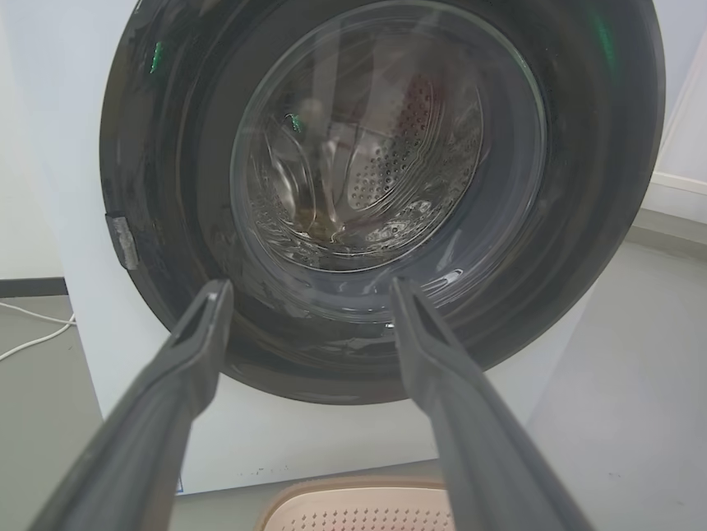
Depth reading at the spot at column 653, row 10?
approx. 0.313m
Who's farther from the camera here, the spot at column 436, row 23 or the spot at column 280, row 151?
the spot at column 280, row 151
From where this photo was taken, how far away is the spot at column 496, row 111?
approx. 0.400m
